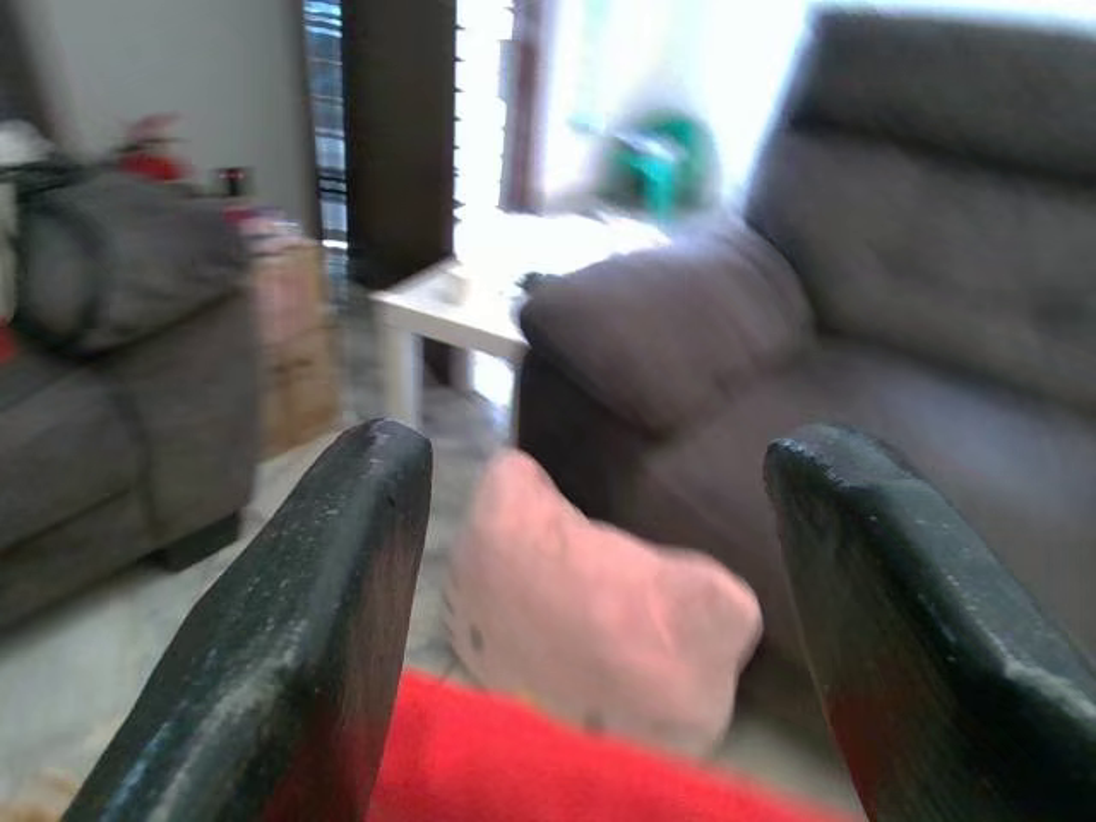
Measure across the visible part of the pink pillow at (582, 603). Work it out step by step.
Physical size ≈ 38.7 cm
Endpoints: (454, 548), (739, 670)
Size in pixels = √((739 - 454)² + (670 - 548)²) = 310 px
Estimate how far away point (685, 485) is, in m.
0.812
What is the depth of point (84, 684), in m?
0.891
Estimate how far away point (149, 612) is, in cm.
99.3
